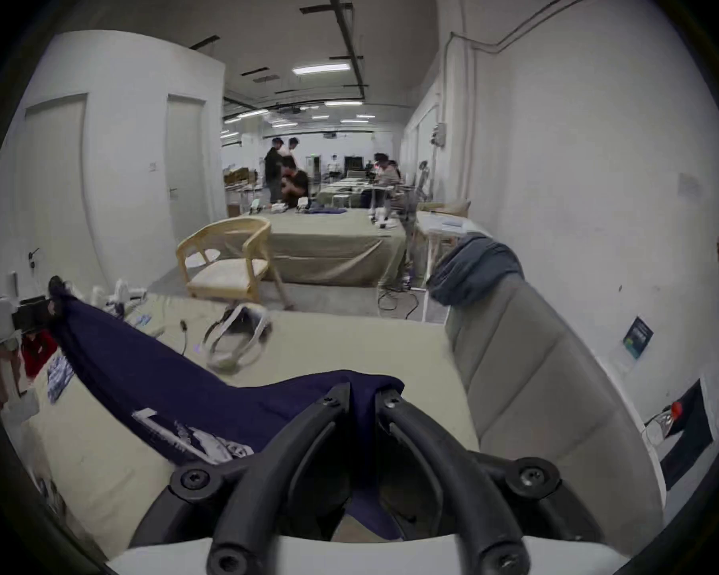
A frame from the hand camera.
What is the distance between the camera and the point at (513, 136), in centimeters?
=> 193.8 centimeters
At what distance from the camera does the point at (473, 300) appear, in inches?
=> 21.2 inches
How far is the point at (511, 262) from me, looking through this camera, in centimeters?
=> 43.6 centimeters
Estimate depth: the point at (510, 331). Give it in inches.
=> 14.7 inches
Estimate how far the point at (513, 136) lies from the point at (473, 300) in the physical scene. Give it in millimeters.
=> 2831 millimeters
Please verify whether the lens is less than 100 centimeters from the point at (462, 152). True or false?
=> false
